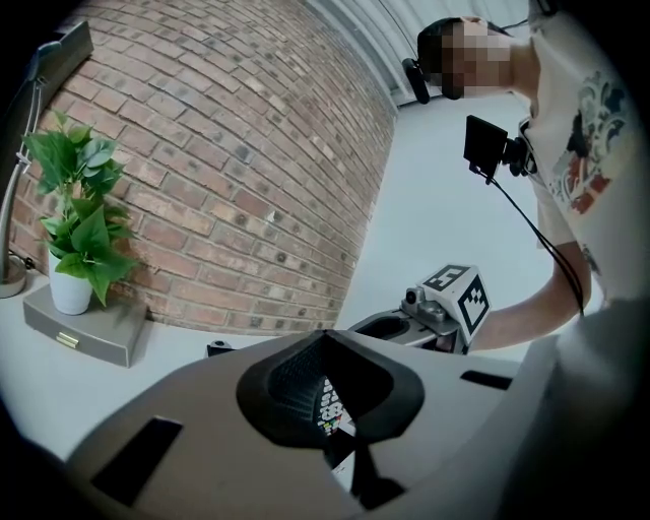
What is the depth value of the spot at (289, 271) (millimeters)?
About 547 mm from the camera.
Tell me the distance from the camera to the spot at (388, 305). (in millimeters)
Roughly 667 mm.
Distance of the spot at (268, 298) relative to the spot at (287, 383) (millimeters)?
It comes to 480 mm.
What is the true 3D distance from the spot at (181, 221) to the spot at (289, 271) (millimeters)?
It comes to 369 mm.
